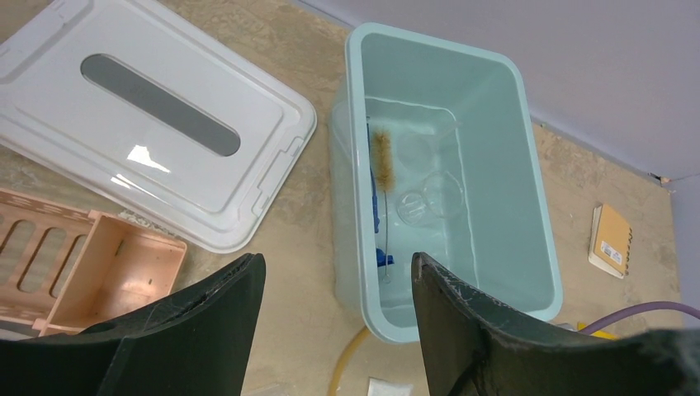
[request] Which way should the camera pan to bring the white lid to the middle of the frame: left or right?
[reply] left
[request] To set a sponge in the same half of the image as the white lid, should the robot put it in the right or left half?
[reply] left
